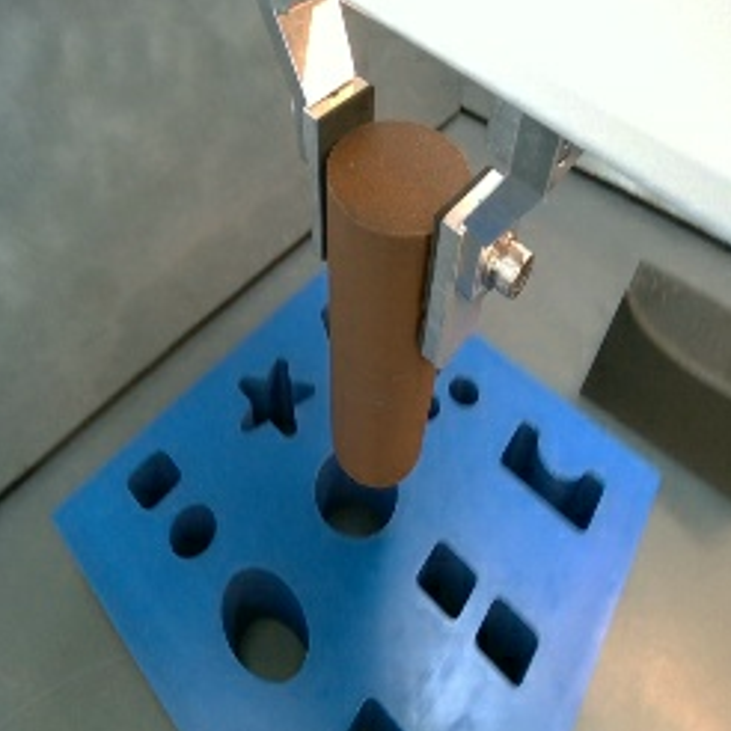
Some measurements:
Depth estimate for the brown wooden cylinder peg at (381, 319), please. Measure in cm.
13.9 centimeters

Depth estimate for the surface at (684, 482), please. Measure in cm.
30.9 centimeters

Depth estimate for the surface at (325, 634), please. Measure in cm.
20.1 centimeters

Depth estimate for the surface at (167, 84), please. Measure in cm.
34.6 centimeters

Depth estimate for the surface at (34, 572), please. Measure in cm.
25.7 centimeters

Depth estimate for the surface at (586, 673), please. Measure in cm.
19.7 centimeters

